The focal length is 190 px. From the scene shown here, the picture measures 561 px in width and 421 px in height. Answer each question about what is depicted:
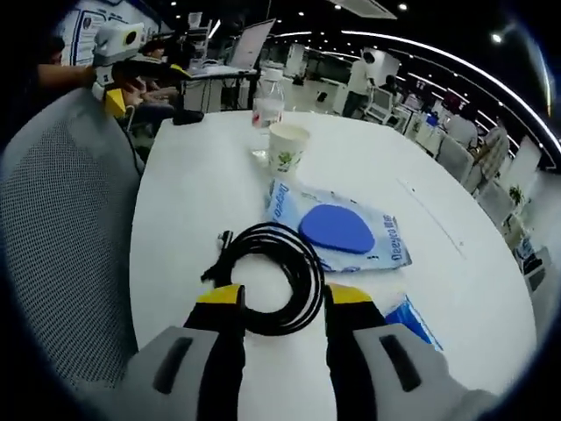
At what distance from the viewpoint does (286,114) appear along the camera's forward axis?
63.2 centimetres

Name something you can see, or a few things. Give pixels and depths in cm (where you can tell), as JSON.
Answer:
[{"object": "cable coil", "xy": [308, 272]}, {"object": "tissue pack", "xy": [419, 323], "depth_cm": 12.4}, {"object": "grey mesh chair", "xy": [61, 246]}, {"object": "wipes pack", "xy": [337, 230], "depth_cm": 24.6}]

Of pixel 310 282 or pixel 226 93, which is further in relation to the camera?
pixel 226 93

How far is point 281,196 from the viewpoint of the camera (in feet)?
0.867

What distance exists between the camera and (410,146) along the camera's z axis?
75.7cm

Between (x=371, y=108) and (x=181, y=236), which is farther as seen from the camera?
(x=371, y=108)

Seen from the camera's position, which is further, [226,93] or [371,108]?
[371,108]

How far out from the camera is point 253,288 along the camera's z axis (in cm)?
18.2

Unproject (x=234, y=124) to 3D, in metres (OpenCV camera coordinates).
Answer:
(-0.146, -0.243, 0.491)

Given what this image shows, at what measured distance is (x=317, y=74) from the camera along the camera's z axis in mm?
4673

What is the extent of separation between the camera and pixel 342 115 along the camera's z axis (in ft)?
11.605

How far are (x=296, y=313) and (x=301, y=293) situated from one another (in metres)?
0.024

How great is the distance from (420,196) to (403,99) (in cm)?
365.5

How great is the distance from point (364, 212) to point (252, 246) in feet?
0.610

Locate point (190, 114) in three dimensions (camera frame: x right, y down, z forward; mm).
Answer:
(-280, -277, 453)

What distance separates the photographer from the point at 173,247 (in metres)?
0.195

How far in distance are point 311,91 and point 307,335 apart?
222.81 inches

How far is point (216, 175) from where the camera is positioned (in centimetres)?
30.5
